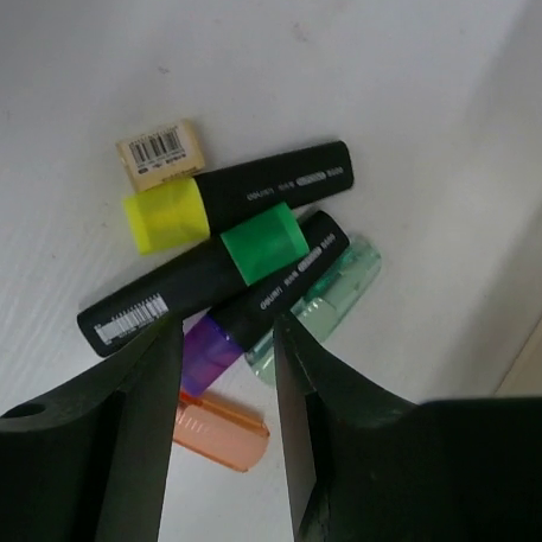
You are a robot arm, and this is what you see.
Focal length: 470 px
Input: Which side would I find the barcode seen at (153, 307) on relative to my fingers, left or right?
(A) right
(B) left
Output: B
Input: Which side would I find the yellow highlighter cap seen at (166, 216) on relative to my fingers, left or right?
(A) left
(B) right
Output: A
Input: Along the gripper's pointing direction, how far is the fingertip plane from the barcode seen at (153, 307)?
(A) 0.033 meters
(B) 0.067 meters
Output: A
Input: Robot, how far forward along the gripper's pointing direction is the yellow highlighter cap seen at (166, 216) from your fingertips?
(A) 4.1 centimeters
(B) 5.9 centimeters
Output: B
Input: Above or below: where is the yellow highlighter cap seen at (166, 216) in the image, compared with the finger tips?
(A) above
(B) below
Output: A
